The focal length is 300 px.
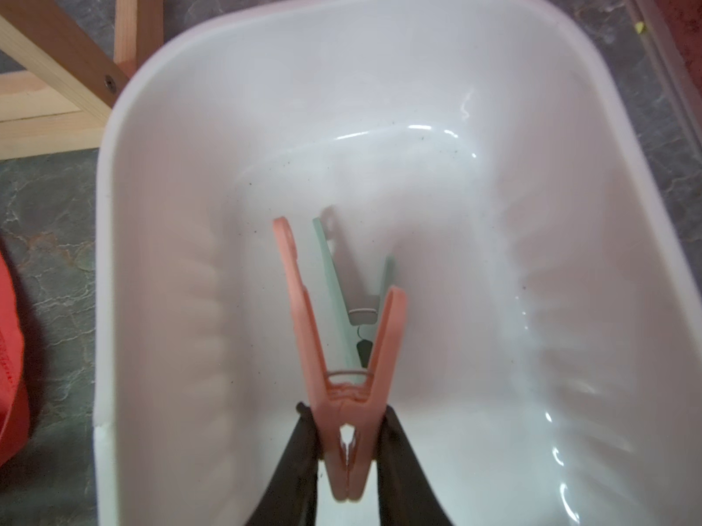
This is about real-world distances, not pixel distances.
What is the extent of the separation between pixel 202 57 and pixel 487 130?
11.8 cm

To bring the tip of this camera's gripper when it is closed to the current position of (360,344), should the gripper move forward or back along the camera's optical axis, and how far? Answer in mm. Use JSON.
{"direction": "forward", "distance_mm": 38}

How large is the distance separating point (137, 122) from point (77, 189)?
103 mm

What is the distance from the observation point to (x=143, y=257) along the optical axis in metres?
0.10

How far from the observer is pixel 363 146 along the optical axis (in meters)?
0.15

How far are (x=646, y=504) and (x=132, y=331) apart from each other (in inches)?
6.82

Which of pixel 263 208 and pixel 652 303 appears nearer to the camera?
pixel 652 303

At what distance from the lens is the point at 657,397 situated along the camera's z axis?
92 millimetres

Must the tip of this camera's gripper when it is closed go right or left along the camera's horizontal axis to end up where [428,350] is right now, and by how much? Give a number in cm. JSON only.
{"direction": "right", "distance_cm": 3.8}

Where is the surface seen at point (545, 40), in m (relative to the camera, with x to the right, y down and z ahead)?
(0.066, -0.070, 0.101)

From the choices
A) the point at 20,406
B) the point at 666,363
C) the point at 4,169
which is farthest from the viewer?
the point at 4,169

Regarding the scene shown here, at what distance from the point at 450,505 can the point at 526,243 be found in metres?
0.11

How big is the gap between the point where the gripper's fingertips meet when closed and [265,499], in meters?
0.04

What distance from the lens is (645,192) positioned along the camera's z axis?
0.291 ft

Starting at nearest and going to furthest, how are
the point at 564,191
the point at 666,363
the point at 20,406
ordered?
1. the point at 666,363
2. the point at 564,191
3. the point at 20,406

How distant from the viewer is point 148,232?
0.339 feet

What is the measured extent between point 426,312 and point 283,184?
3.73 inches

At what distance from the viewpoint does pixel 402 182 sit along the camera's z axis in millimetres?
153

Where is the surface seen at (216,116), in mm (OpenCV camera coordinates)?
(-55, -56, 118)

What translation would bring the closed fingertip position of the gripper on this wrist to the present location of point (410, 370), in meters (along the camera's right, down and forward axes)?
(0.030, -0.002, 0.045)

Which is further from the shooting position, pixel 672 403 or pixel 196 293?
pixel 196 293

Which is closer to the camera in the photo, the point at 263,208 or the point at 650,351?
the point at 650,351

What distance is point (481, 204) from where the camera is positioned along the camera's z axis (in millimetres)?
145

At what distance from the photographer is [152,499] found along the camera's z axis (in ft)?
0.28

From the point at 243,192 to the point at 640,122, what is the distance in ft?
0.72

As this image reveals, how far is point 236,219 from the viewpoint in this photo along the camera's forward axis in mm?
151

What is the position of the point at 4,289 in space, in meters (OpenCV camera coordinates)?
(-0.180, 0.013, 0.149)
